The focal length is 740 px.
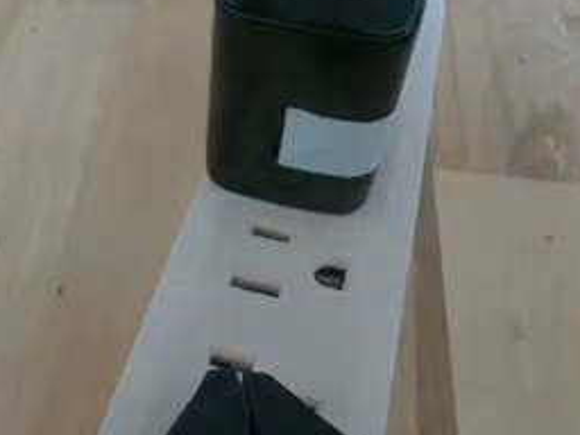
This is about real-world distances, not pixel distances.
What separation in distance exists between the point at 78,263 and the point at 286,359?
6.7cm

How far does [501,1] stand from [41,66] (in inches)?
6.27

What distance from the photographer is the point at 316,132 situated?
6.04 inches

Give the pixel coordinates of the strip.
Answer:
(284, 304)

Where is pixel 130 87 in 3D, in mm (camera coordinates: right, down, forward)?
(-50, -40, 228)

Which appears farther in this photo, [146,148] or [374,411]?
[146,148]

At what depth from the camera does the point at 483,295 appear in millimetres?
187

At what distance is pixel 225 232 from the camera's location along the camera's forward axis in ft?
0.52

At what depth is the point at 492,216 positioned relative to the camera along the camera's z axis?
8.08 inches

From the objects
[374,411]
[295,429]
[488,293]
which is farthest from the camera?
[488,293]

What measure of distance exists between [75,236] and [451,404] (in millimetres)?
99

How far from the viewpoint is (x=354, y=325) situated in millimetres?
148

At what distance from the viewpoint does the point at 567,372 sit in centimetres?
17.4

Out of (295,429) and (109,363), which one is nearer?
(295,429)

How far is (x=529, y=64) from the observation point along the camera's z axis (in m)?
0.25

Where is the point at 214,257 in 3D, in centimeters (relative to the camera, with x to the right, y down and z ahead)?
(-1.6, 0.8, 15.5)

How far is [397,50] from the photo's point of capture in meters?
0.14

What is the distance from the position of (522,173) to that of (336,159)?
8.1 centimetres
